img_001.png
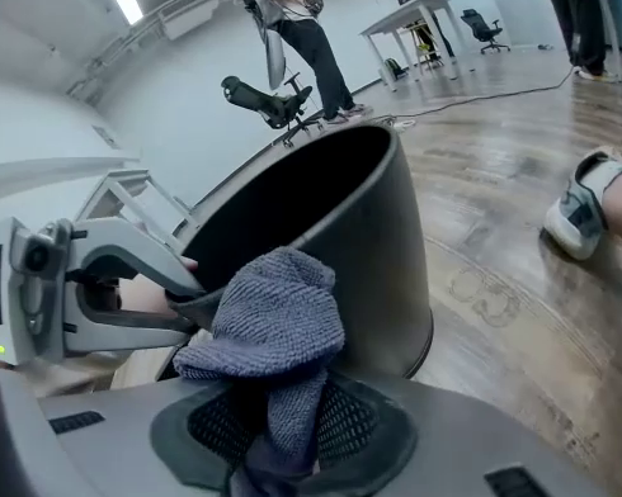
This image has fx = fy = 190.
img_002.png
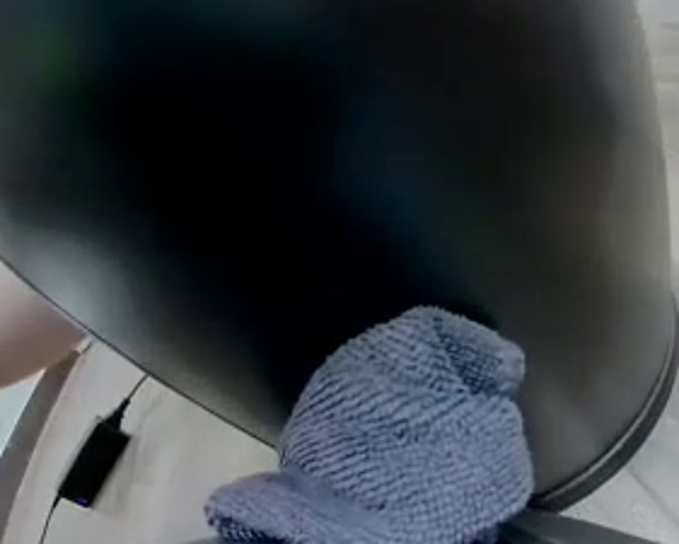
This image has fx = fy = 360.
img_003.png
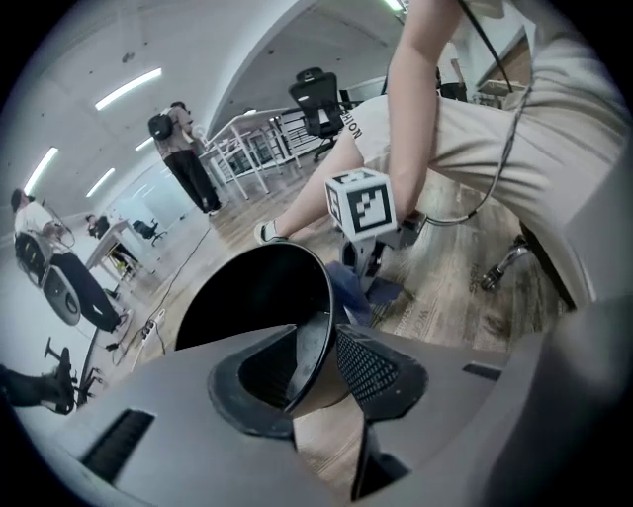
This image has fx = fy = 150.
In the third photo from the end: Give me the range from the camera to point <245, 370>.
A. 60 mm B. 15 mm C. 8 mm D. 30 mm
A
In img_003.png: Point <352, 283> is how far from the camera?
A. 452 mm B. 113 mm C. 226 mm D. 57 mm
C
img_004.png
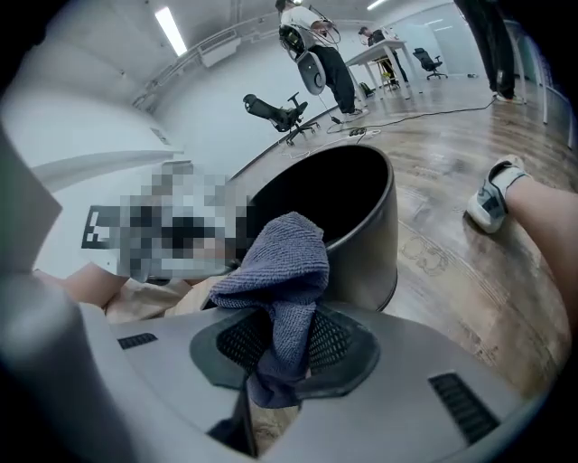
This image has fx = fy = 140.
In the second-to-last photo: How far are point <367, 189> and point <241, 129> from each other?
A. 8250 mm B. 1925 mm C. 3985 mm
B
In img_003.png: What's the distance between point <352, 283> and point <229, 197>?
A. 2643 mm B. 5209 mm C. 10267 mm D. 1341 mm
A
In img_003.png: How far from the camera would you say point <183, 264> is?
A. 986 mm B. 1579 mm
A
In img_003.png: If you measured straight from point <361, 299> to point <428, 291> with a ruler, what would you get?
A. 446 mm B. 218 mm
B
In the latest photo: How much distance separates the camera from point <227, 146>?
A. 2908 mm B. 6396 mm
A
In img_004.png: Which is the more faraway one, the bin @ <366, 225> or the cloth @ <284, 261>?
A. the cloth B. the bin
B
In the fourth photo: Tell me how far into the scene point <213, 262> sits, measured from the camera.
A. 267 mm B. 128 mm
B
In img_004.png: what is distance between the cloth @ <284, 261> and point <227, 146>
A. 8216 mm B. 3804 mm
B
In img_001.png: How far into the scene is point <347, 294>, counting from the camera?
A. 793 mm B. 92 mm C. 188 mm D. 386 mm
B
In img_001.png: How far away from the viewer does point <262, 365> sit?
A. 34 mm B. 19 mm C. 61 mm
C
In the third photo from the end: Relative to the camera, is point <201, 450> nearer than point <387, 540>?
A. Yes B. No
B
